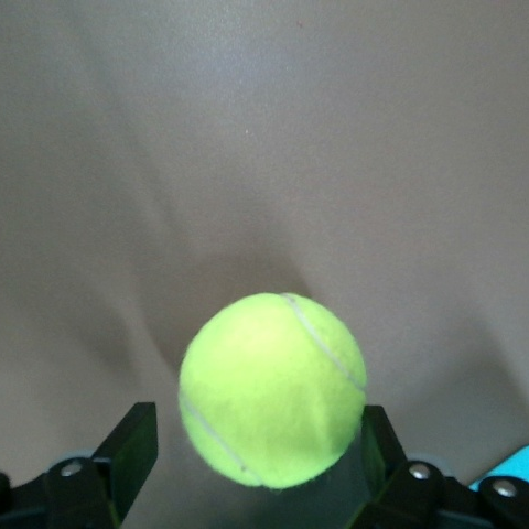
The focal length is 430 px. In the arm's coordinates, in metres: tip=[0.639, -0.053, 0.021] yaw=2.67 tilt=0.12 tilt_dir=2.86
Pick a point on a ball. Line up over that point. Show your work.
Ball: at (271, 403)
Going straight down, the gripper lands at: (262, 421)
Error right in the picture ≈ 0.001 m
Error up in the picture ≈ 0.023 m
Picture right, in the arm's axes = (cos(yaw), sin(yaw)) = (cos(2.67), sin(2.67)) = (-0.891, 0.454)
Picture up, in the arm's axes = (-sin(yaw), cos(yaw)) = (-0.454, -0.891)
Move = error right · picture right + error up · picture up = 0.001 · (-0.891, 0.454) + 0.023 · (-0.454, -0.891) = (-0.011, -0.020) m
New position = tip + move = (0.639, -0.053) + (-0.011, -0.020) = (0.628, -0.073) m
Distance to move = √((-0.011)² + (-0.020)²) = 0.023 m
Lined up to begin with (within 0.02 m)? 0.023 ≥ 0.02, so no
